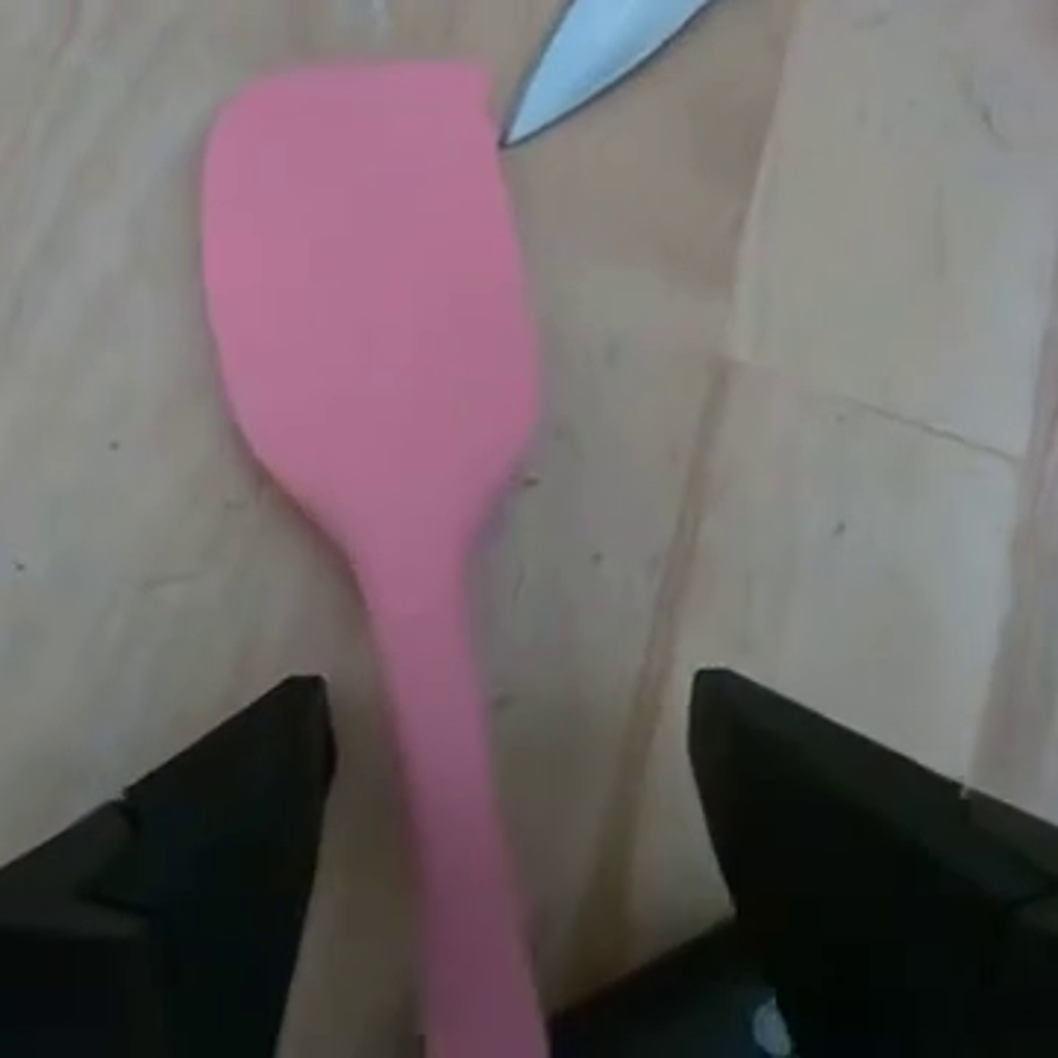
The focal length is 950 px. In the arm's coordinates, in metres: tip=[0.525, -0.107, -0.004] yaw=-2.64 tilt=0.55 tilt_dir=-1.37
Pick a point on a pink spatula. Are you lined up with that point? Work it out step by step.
Pink spatula: at (362, 274)
Where the gripper would land: (495, 704)
Gap right in the picture ≈ -0.017 m
Gap up in the picture ≈ 0.047 m
Picture right, in the arm's axes = (cos(yaw), sin(yaw)) = (cos(-2.64), sin(-2.64)) = (-0.877, -0.481)
Picture up, in the arm's axes = (-sin(yaw), cos(yaw)) = (0.481, -0.877)
Move = gap right * picture right + gap up * picture up = -0.017 * (-0.877, -0.481) + 0.047 * (0.481, -0.877) = (0.038, -0.033) m
Goal = tip + move = (0.525, -0.107) + (0.038, -0.033) = (0.563, -0.140) m
Length of the move = sqrt(0.038^2 + (-0.033)^2) = 0.050 m
Lined up (within 0.02 m)? 0.050 >= 0.02, so no
